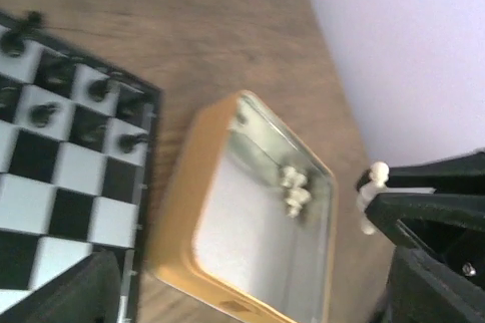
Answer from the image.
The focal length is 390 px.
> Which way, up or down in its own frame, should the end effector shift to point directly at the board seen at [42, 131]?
Down
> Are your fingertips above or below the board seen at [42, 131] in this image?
Below
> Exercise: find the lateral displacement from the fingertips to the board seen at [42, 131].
Left by 14.1 centimetres
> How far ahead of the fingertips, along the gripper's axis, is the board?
~16.4 centimetres
